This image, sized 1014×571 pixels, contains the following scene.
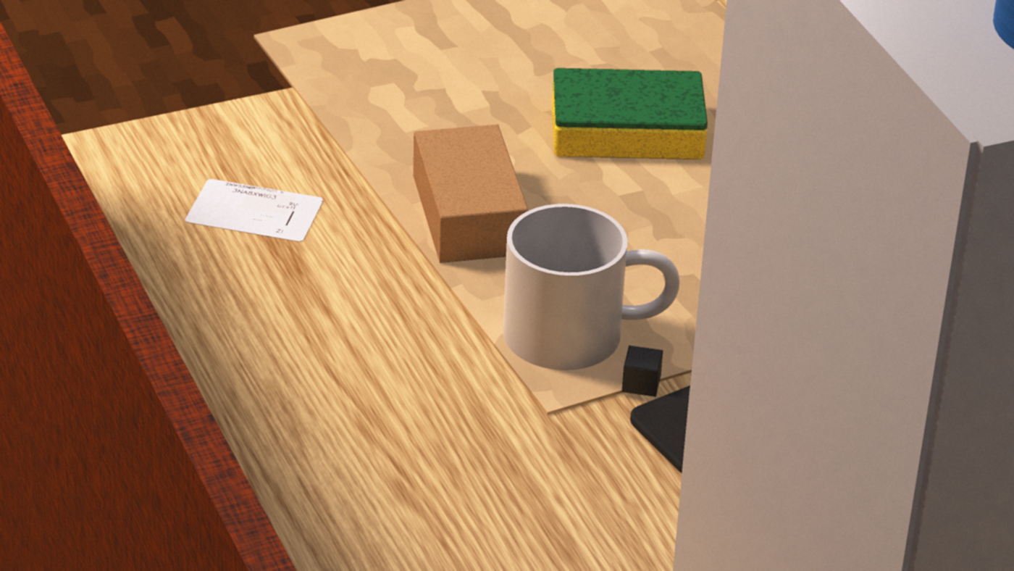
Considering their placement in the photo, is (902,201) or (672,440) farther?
(672,440)

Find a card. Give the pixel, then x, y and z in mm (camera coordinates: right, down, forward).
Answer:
(254, 210), at (-178, -53, 2002)

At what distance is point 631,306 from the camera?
1888 millimetres

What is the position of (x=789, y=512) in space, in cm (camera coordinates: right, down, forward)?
(14.6, 11.8, 147.5)

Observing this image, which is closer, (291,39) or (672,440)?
(672,440)

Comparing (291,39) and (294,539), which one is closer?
(294,539)

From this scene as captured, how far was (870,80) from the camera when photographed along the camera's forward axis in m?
1.29

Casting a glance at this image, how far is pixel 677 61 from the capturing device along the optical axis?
217.1 centimetres

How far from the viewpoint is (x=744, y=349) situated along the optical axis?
58.56 inches

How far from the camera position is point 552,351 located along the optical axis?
1860 millimetres

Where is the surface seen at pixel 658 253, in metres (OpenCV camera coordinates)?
(0.099, -0.021, 1.861)

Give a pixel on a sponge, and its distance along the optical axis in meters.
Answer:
[629, 114], 2.054 meters

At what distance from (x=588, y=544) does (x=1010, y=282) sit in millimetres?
529

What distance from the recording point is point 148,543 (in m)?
1.46

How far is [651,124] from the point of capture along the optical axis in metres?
2.05

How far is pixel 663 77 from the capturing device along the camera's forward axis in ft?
6.87

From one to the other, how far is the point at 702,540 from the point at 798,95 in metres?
0.33

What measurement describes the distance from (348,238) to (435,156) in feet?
0.28

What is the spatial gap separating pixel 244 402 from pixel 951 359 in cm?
66.9
